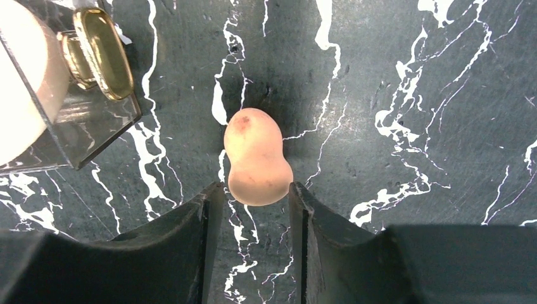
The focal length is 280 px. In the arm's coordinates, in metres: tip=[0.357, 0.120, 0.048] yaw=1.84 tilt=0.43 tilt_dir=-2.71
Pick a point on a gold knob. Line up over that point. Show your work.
Gold knob: at (104, 50)
Where the gripper would land: (255, 183)
Offset right in the picture ≈ -0.063 m
Offset up in the picture ≈ 0.070 m
Picture right, in the arm's axes = (cos(yaw), sin(yaw)) = (cos(1.84), sin(1.84)) = (-0.266, 0.964)
Picture up, in the arm's axes = (-sin(yaw), cos(yaw)) = (-0.964, -0.266)
Move = offset right × picture right + offset up × picture up = -0.063 × (-0.266, 0.964) + 0.070 × (-0.964, -0.266) = (-0.051, -0.079) m
Target = tip + move = (0.357, 0.120) + (-0.051, -0.079) = (0.306, 0.041) m
Length of the move = √((-0.051)² + (-0.079)²) = 0.094 m
Lined up before moving (within 0.02 m)? 0.094 ≥ 0.02, so no
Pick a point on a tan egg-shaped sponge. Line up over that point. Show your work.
Tan egg-shaped sponge: at (256, 155)
Where the gripper would land: (255, 183)
Offset right in the picture ≈ 0.000 m
Offset up in the picture ≈ 0.016 m
Picture right, in the arm's axes = (cos(yaw), sin(yaw)) = (cos(1.84), sin(1.84)) = (-0.266, 0.964)
Picture up, in the arm's axes = (-sin(yaw), cos(yaw)) = (-0.964, -0.266)
Move = offset right × picture right + offset up × picture up = 0.000 × (-0.266, 0.964) + 0.016 × (-0.964, -0.266) = (-0.015, -0.004) m
Target = tip + move = (0.357, 0.120) + (-0.015, -0.004) = (0.342, 0.116) m
Length of the move = √((-0.015)² + (-0.004)²) = 0.016 m
Lined up before moving (within 0.02 m)? 0.016 < 0.02, so yes
